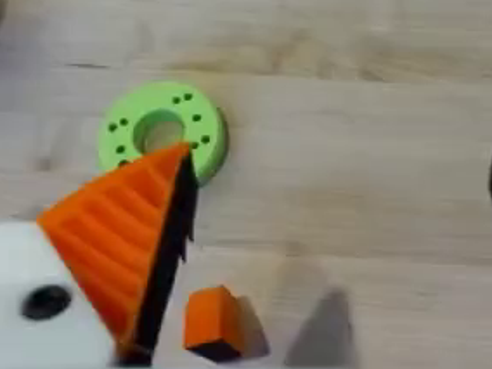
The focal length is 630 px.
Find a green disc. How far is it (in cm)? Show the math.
Pixel: (163, 108)
Edges: (104, 121), (226, 138)
Apparent size = √((226 - 104)² + (138 - 121)²) = 123 px
Actual size ≈ 9.0 cm
Distance from the camera = focal length × actual size / apparent size = 630 × 9.0 / 123 = 46.1 cm
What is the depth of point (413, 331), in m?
0.41
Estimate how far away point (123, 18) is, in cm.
51.7
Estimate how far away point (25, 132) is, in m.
0.48
